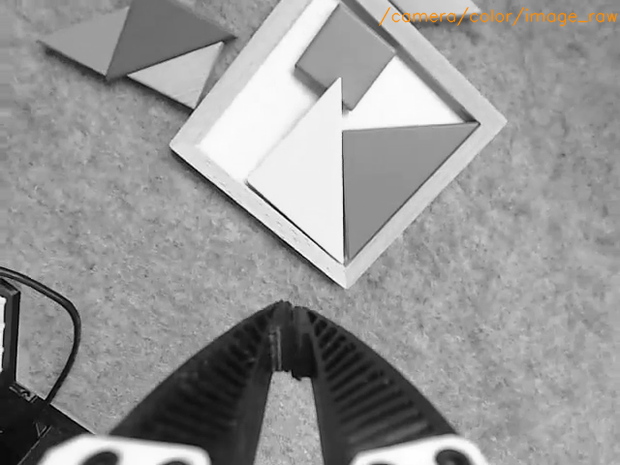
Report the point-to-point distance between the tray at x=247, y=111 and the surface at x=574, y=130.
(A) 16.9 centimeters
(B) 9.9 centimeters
A
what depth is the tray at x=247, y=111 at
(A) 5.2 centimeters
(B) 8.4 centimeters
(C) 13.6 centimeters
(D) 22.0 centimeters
D
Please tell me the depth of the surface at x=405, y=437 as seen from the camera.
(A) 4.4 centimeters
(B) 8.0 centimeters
B
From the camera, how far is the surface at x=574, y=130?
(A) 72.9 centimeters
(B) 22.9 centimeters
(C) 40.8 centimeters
B
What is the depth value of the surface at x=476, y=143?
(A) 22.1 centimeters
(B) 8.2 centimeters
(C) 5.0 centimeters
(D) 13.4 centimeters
A
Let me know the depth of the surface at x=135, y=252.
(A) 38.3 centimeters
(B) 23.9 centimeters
B
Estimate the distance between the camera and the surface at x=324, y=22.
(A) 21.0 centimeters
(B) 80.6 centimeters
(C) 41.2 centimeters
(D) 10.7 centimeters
A
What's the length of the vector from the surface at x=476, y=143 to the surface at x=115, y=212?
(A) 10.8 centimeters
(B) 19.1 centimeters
B
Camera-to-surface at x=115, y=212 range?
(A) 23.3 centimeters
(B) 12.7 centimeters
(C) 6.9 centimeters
A
